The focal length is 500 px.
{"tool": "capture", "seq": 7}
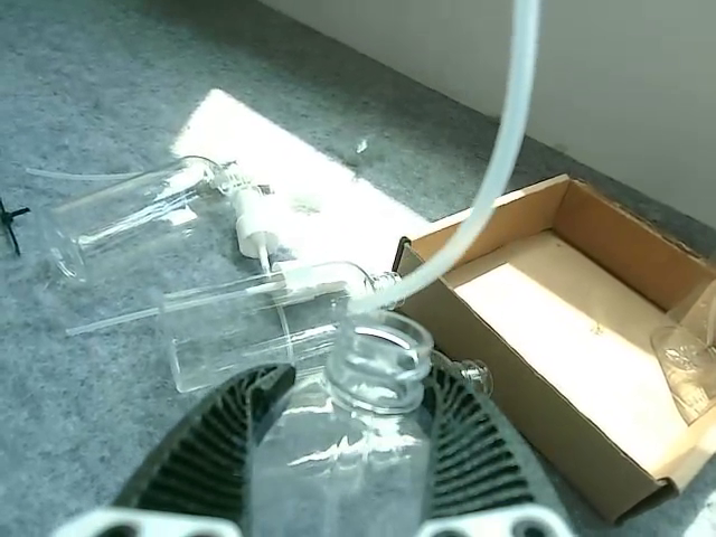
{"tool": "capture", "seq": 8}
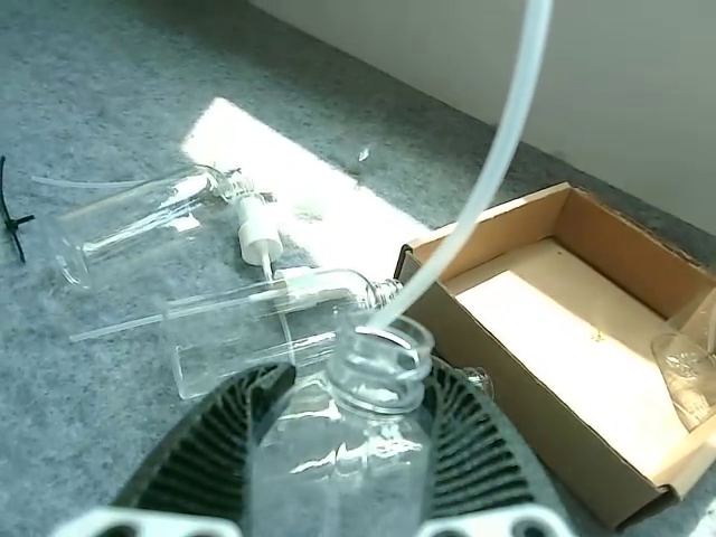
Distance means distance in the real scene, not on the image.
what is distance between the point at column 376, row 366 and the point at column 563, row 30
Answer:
~16.0 inches.
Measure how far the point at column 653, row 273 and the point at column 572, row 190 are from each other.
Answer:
~2.9 inches.
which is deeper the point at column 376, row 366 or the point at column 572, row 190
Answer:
The point at column 572, row 190.
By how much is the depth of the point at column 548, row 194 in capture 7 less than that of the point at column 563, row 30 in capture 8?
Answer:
3.4 inches.
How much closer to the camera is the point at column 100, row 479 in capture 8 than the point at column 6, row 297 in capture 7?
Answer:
2.0 inches.
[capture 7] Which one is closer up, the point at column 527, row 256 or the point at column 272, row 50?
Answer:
The point at column 527, row 256.
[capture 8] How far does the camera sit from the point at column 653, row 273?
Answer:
~12.3 inches.
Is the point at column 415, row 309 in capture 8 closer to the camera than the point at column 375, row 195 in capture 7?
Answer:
Yes.
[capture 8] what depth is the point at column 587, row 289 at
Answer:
~12.7 inches.
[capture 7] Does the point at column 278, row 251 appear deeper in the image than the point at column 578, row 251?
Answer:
No.
